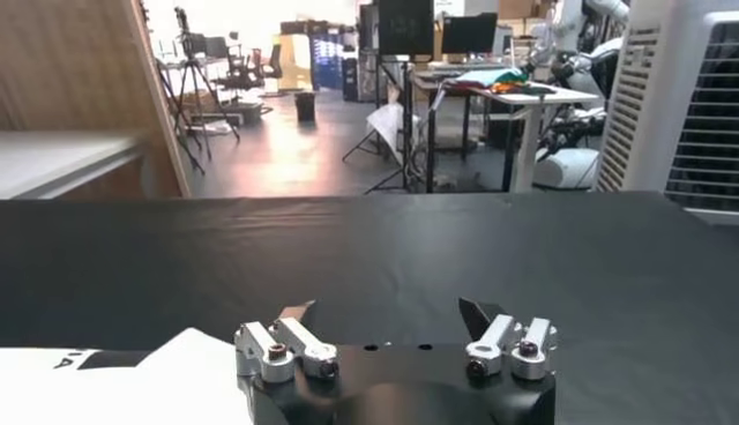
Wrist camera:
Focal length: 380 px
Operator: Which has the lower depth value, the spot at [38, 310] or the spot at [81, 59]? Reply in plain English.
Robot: The nearer one is the spot at [38, 310].
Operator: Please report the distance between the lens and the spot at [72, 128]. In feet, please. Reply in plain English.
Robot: Its depth is about 4.4 ft.
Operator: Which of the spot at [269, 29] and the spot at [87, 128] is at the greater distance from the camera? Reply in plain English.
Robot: The spot at [269, 29] is further away.
